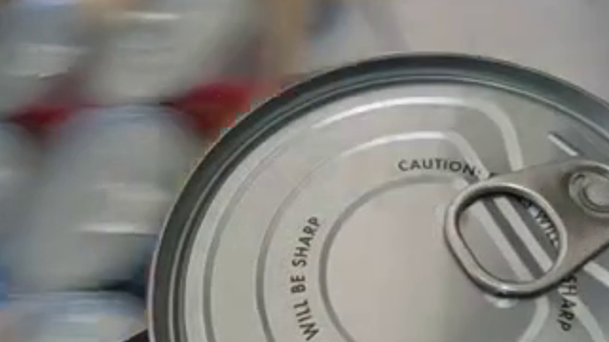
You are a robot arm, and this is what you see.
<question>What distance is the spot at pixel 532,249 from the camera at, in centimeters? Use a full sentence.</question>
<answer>The spot at pixel 532,249 lies at roughly 8.0 cm from the camera.</answer>
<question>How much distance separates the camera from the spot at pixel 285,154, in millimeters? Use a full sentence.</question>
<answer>Looking through the camera, the spot at pixel 285,154 is about 94 mm away.</answer>
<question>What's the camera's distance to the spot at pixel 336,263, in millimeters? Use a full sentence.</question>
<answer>Along the camera's viewing axis, the spot at pixel 336,263 is 85 mm out.</answer>
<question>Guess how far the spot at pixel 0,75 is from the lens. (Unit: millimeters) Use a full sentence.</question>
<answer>The depth of the spot at pixel 0,75 is 324 mm.</answer>
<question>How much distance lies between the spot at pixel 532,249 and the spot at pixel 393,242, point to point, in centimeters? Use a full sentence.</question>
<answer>A straight line from the spot at pixel 532,249 to the spot at pixel 393,242 would be 1.9 cm long.</answer>
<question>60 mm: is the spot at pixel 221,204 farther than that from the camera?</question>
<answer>Yes</answer>
